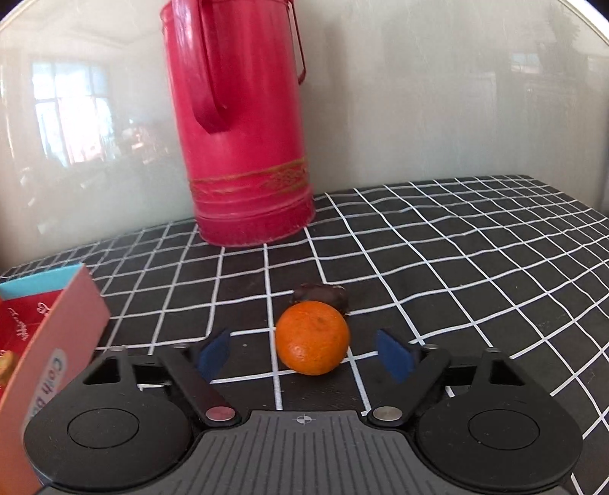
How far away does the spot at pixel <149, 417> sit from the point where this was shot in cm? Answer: 5.3
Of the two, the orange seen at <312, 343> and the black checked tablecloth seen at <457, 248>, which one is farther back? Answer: black checked tablecloth
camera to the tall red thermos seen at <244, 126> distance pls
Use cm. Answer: 23.2
